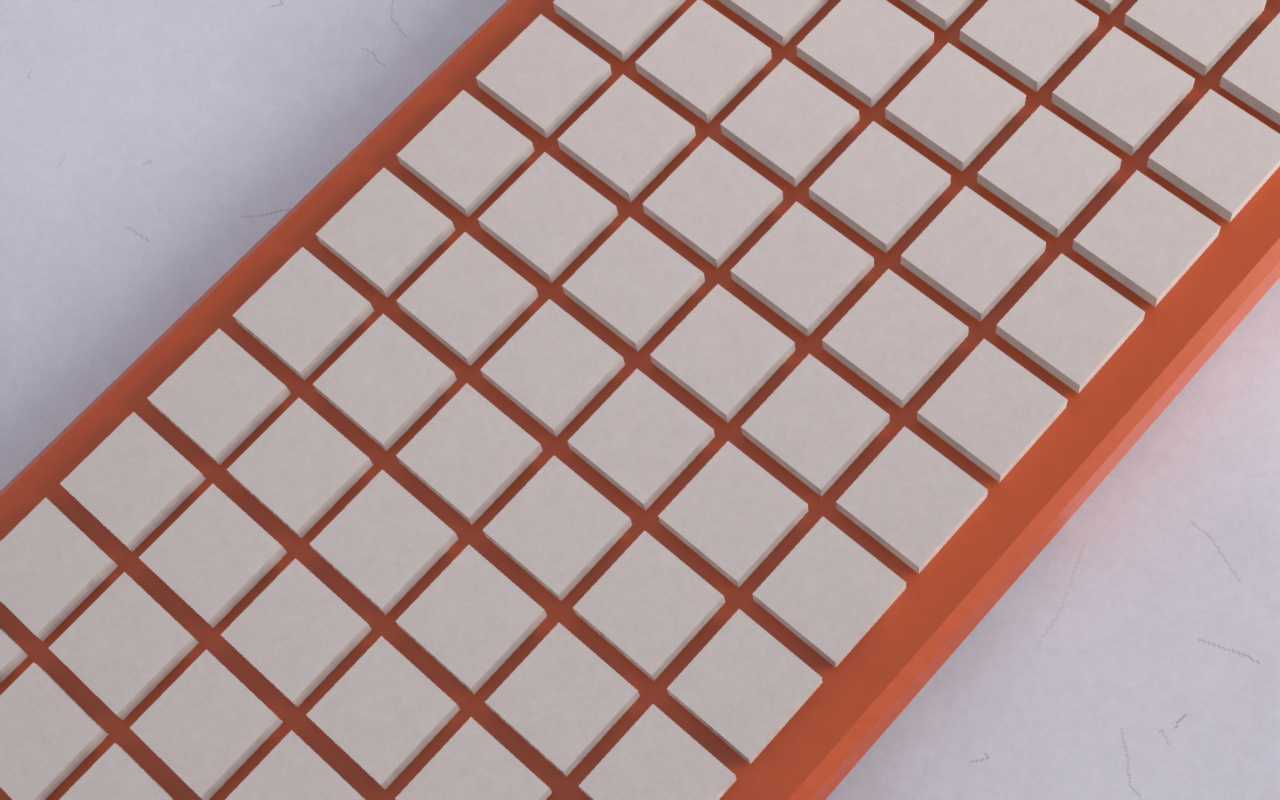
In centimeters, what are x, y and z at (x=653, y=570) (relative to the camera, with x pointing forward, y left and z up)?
(31.7, -0.2, -2.5)

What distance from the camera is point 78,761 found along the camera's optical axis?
1.040ft

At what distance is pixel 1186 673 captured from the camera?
1.047ft

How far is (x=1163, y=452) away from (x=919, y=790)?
0.067 m

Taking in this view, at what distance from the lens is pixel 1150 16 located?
345mm

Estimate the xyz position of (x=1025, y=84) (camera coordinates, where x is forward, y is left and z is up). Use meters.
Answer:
(0.346, -0.063, 0.052)

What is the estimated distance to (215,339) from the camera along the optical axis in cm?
34.1

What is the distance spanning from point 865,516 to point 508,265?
0.238ft

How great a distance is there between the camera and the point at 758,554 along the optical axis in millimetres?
316

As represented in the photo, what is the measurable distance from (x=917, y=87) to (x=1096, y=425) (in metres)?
0.064

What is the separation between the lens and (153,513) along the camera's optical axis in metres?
0.330

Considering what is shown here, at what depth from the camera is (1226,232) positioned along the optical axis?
1.089ft

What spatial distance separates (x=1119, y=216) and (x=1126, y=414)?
32 millimetres

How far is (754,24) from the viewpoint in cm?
35.6

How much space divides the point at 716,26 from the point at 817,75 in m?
0.019

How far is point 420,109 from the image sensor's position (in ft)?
1.172

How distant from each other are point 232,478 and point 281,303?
30 millimetres

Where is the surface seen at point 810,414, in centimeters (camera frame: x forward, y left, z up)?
(32.4, -2.6, -0.2)
